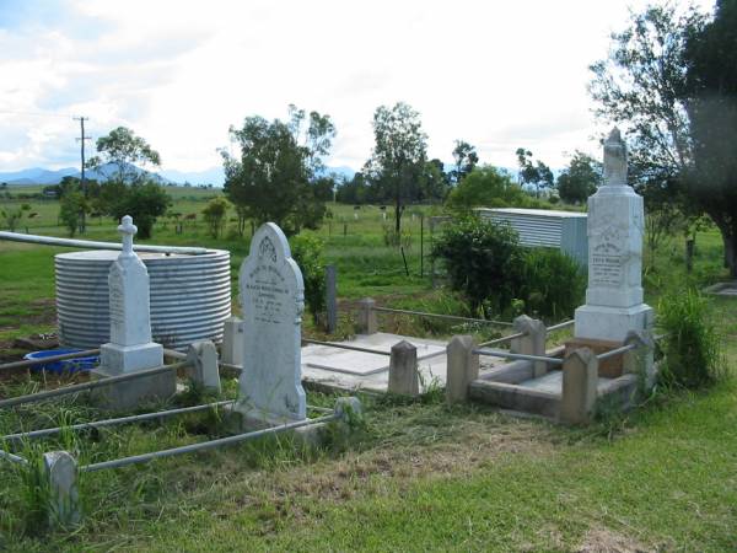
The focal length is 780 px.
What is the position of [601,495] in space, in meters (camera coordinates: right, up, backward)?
(1.56, -1.47, -5.26)

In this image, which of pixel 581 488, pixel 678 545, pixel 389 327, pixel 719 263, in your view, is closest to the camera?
pixel 678 545

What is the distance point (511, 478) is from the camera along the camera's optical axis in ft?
18.4

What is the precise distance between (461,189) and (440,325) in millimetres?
18841

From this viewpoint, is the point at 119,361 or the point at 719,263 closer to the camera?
the point at 119,361

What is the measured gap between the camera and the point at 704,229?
24781mm

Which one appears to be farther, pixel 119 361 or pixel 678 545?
pixel 119 361

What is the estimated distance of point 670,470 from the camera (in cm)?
579

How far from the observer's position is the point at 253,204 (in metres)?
30.5

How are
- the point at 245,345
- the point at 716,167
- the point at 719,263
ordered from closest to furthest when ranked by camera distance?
the point at 245,345 < the point at 716,167 < the point at 719,263

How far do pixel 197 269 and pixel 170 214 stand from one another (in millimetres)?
38308

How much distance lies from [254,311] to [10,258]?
2050 cm

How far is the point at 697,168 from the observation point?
1991 cm

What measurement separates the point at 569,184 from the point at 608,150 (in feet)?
187

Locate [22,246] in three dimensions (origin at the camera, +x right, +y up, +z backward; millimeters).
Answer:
(-13706, 1193, -31047)

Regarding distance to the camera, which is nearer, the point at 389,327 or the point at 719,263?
the point at 389,327

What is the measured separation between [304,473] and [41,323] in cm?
939

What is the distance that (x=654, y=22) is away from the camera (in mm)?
20438

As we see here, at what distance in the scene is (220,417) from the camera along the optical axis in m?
7.15

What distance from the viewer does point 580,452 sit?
623 cm

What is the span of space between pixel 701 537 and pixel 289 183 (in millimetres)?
26649

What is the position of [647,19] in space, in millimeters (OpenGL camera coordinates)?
(7297, 6720, -20453)

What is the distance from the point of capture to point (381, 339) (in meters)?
12.0
